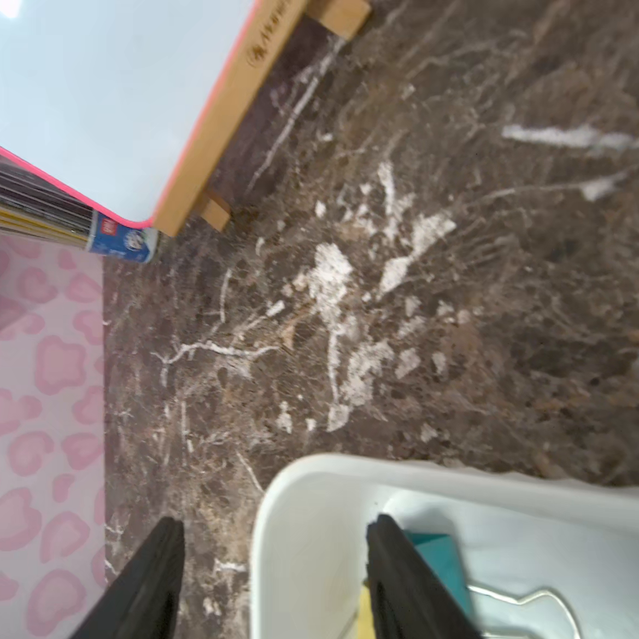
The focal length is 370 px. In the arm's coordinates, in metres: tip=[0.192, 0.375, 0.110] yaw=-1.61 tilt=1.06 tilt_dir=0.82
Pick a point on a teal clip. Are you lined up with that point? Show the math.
Teal clip: at (435, 548)
Going straight down, the gripper lands at: (460, 483)
Error right in the image ≈ -0.003 m
Error up in the image ≈ -0.022 m
Image right, in the arm's axes = (cos(yaw), sin(yaw)) = (cos(-1.61), sin(-1.61)) = (-0.039, -0.999)
Image up, in the arm's axes = (-sin(yaw), cos(yaw)) = (0.999, -0.039)
Move = error right × image right + error up × image up = -0.003 × (-0.039, -0.999) + (-0.022) × (0.999, -0.039) = (-0.022, 0.004) m
Goal = tip + move = (0.192, 0.375) + (-0.022, 0.004) = (0.170, 0.379) m
Length of the move = √((-0.022)² + 0.004²) = 0.022 m
Lined up (within 0.02 m)? 0.022 ≥ 0.02, so no
